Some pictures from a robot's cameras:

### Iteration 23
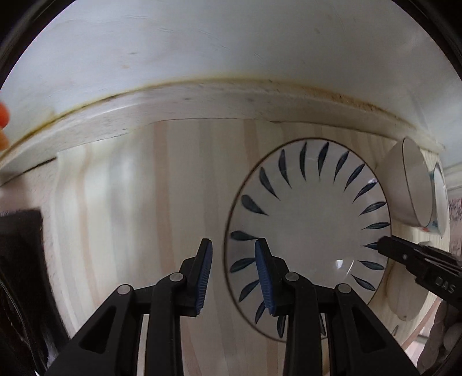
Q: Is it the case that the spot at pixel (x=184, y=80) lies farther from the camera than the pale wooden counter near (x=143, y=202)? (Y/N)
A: N
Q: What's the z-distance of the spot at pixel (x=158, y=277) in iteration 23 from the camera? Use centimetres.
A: 12.4 cm

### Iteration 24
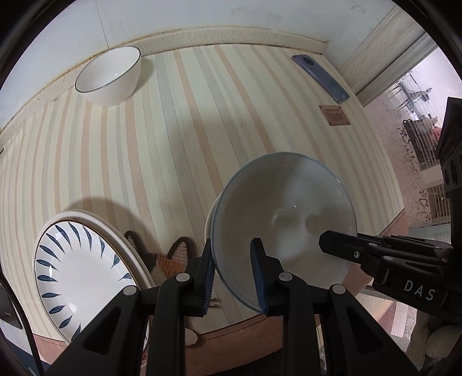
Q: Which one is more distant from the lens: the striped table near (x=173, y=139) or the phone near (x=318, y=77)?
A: the phone
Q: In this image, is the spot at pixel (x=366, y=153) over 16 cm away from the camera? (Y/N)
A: Y
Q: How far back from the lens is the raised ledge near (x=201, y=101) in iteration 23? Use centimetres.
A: 12.5 cm
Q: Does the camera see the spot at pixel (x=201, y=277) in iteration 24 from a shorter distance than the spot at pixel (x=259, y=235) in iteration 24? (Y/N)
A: Y
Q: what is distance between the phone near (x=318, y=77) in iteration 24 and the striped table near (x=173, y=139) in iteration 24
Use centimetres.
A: 34.7 cm
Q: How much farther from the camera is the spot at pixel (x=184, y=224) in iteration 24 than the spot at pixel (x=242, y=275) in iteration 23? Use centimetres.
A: 8.3 cm
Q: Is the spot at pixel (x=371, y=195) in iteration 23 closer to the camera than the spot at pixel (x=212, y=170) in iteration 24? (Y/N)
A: Y
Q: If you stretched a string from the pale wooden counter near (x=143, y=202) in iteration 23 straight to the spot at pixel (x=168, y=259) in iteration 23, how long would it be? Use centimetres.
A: 5.0 cm
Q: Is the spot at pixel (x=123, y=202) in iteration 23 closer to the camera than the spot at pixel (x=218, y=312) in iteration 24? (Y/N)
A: Y
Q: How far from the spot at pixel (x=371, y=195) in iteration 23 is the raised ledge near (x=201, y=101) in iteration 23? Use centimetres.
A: 18.6 cm
